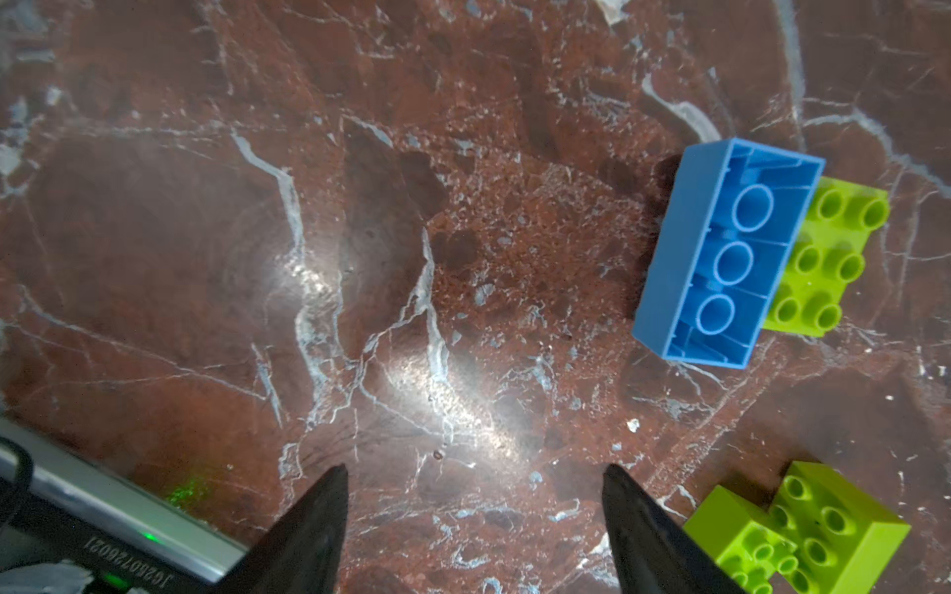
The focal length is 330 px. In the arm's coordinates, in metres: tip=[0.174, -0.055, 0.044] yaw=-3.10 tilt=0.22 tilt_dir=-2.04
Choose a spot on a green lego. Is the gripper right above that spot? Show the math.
Green lego: at (828, 258)
Where the gripper would land: (459, 402)
Offset right in the image ≈ 0.121 m
Offset up in the image ≈ 0.057 m
Image right, in the arm's axes = (cos(yaw), sin(yaw)) = (cos(-3.10), sin(-3.10)) = (-0.999, -0.042)
Image up, in the arm's axes = (-sin(yaw), cos(yaw)) = (0.042, -0.999)
Move = offset right · image right + offset up · image up = 0.121 · (-0.999, -0.042) + 0.057 · (0.042, -0.999) = (-0.118, -0.062) m
Target = tip + move = (0.174, -0.055) + (-0.118, -0.062) = (0.056, -0.117) m
Length of the move = √((-0.118)² + (-0.062)²) = 0.133 m
Lined up (within 0.02 m)? 0.133 ≥ 0.02, so no
